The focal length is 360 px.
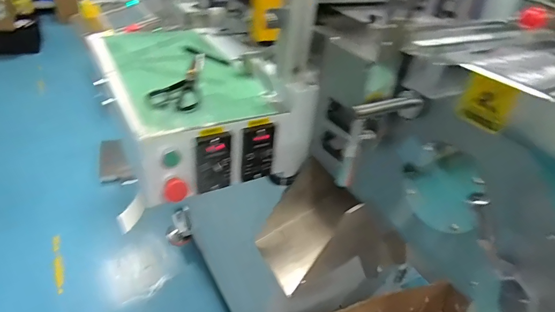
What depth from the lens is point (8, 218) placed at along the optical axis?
159.2cm

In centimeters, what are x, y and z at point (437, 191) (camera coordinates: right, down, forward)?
(20.0, 4.4, 45.2)

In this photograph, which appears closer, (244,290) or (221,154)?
(221,154)

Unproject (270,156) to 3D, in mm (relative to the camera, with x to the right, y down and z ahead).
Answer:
(-12, 0, 616)

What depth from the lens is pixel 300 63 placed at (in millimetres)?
615

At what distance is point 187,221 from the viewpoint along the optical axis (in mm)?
1541

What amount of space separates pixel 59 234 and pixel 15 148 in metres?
0.819

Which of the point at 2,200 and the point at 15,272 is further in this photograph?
the point at 2,200

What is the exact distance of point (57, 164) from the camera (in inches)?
74.25

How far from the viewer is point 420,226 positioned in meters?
0.484

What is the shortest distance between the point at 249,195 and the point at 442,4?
814 mm

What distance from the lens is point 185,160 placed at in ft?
1.821

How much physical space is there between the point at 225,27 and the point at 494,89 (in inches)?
29.32

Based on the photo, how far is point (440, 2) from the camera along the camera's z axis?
0.840 metres

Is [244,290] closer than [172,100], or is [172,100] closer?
[172,100]

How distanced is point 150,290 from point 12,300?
1.621ft

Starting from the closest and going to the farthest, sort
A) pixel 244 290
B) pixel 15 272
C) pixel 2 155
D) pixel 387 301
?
pixel 387 301, pixel 244 290, pixel 15 272, pixel 2 155

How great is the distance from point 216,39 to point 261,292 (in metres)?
0.818

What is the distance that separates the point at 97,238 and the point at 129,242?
0.438ft

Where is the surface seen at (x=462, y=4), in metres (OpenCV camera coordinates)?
(0.420, -0.345, 0.818)

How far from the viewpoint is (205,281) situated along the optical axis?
1.530m

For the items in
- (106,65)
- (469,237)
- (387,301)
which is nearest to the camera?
(469,237)

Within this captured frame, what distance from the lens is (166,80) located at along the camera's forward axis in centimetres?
64.2
